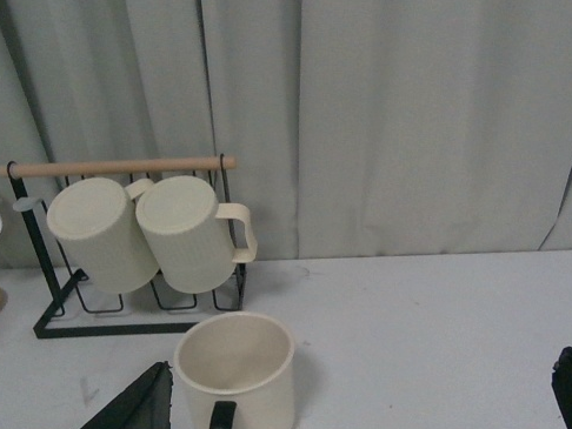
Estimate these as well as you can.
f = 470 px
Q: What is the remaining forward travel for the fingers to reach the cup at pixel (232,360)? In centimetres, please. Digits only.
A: 25.0
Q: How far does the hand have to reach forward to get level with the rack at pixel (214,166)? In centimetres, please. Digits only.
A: 39.3
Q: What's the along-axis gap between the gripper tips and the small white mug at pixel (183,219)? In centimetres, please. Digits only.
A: 30.9
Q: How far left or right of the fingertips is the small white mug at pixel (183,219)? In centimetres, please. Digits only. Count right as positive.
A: -12.0
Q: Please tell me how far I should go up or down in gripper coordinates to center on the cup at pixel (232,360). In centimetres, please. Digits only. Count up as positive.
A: -22.6
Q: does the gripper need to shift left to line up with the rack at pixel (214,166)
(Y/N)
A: Y.
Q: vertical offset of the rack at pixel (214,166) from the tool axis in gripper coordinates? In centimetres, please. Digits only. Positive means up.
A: -9.0
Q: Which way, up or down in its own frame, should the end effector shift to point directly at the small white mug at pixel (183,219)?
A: down
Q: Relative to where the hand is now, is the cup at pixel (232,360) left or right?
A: left
